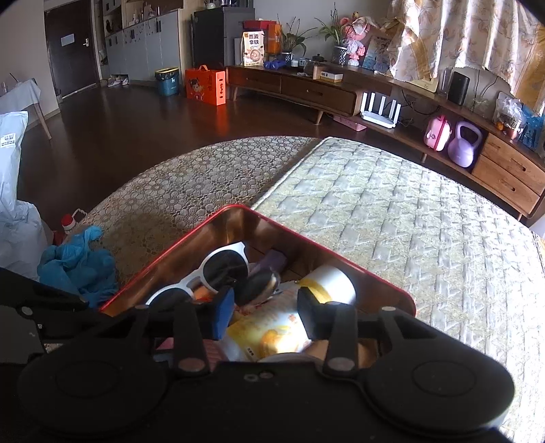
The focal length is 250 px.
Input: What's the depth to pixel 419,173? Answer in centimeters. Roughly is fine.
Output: approximately 38 cm
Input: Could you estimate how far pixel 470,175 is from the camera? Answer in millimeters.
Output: approximately 1082 mm
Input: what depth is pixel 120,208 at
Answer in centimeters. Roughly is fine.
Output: approximately 31 cm
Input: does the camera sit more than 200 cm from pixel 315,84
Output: nope
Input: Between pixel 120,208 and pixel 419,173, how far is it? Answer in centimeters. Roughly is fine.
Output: approximately 49 cm
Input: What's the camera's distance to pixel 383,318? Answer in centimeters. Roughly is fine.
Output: approximately 8 cm
